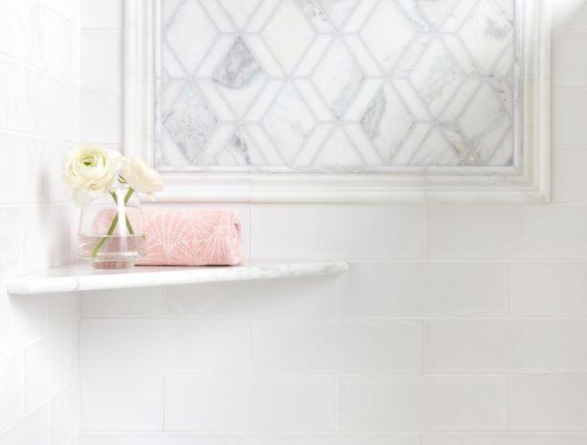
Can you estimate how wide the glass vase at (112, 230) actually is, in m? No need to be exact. I'd put it at 0.08 m.
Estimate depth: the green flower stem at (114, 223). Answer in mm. I'd estimate 1396 mm.
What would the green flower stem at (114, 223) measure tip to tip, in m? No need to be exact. Roughly 0.10 m at its longest.
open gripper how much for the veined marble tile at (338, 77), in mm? 71 mm or so.
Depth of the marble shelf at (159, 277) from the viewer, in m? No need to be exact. 1.35 m or so.
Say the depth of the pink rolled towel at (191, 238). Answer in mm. Its depth is about 1439 mm.
